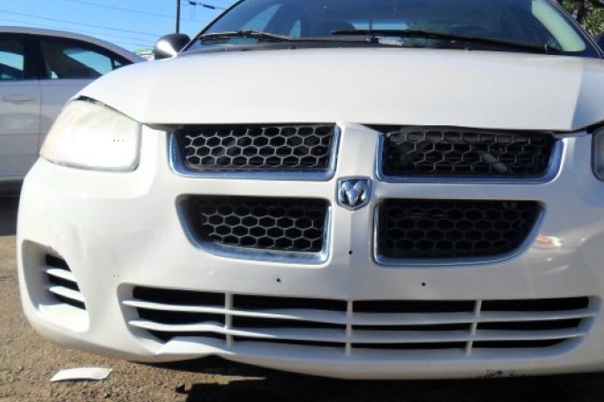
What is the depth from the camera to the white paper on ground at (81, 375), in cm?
246.1
